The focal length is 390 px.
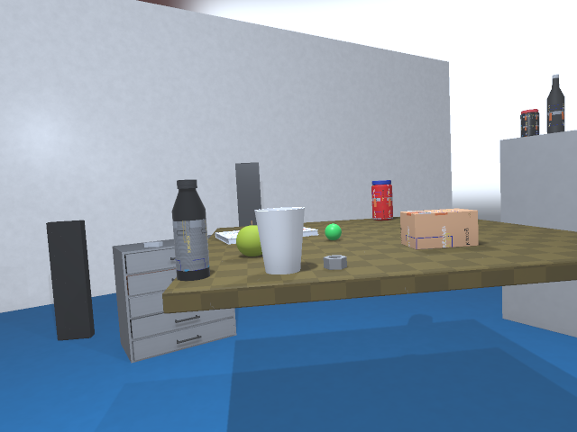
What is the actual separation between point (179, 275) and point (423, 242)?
0.45 meters

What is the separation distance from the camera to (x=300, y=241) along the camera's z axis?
60.4cm

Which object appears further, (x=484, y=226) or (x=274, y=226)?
(x=484, y=226)

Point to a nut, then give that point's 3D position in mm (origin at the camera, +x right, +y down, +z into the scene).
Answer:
(334,262), at (72, 72, 607)

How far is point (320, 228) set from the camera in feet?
4.02

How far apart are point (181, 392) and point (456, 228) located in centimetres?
135.1

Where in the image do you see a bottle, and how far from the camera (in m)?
(190, 233), 0.580 m

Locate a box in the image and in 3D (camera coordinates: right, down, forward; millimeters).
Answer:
(439,229), at (288, 25, 746)

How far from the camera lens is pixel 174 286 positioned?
0.55m

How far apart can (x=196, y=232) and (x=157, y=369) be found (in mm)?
1517

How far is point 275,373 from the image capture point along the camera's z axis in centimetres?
174.2

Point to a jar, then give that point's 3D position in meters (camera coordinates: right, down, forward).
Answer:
[382,200], at (0.323, -0.054, 1.344)

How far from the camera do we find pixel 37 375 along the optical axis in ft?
6.05

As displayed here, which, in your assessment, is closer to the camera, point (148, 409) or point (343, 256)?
point (343, 256)

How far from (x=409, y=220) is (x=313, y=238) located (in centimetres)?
29.2

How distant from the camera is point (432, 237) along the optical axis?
2.450ft

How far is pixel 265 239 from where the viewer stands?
0.59 metres

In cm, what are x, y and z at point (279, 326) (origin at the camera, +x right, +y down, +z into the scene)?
(-5.6, 65.8, 233.2)

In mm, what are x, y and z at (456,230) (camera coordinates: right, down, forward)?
(321, 28, 749)

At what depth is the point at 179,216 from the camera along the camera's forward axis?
1.899ft

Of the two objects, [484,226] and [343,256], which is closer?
[343,256]
